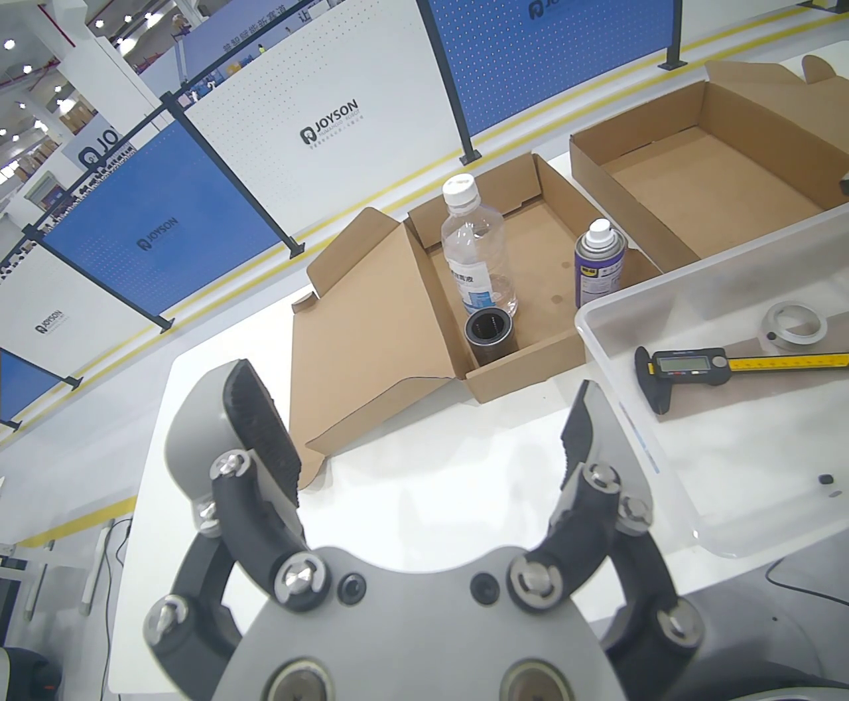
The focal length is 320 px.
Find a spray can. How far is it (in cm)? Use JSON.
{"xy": [599, 265], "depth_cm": 29.4}
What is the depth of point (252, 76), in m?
1.681
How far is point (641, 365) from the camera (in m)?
0.310
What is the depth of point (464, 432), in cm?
36.0
